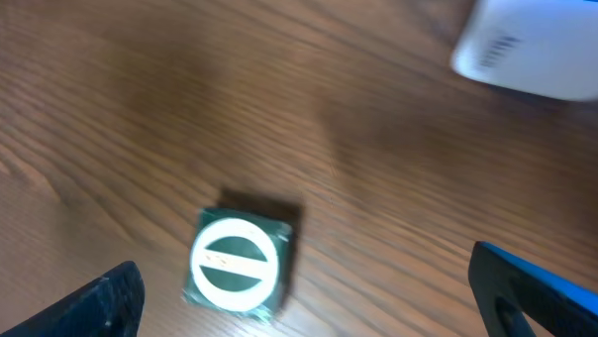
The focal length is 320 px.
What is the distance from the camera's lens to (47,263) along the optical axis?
25.6 centimetres

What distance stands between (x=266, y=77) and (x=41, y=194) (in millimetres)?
215

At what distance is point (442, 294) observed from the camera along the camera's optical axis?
8.07 inches

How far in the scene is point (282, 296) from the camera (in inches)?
8.71

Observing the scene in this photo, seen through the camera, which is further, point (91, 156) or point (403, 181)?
point (91, 156)

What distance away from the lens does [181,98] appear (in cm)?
25.7

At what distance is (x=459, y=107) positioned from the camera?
22.0 cm

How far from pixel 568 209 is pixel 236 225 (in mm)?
208

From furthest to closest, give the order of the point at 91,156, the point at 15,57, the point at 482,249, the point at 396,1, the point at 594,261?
1. the point at 15,57
2. the point at 91,156
3. the point at 396,1
4. the point at 594,261
5. the point at 482,249

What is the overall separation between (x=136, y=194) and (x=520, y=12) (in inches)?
10.85

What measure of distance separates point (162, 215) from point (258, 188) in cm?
7.9

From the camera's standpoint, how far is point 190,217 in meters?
0.241

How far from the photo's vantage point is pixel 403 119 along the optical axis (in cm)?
22.5

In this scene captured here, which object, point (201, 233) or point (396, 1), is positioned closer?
point (201, 233)

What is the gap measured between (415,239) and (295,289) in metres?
0.087

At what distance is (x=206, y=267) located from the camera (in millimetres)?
206

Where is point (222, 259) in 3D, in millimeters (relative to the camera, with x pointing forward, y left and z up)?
(205, 49, -58)

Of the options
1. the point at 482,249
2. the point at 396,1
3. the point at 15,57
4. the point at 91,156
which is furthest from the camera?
the point at 15,57

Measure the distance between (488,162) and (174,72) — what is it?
24.5 cm

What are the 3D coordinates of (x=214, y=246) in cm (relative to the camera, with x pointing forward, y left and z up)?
(20.7, 5.5, -5.0)

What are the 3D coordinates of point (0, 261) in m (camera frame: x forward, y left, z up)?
(0.263, 0.248, -0.077)

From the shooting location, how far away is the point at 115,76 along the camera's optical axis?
27.1cm

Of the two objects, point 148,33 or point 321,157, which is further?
point 148,33
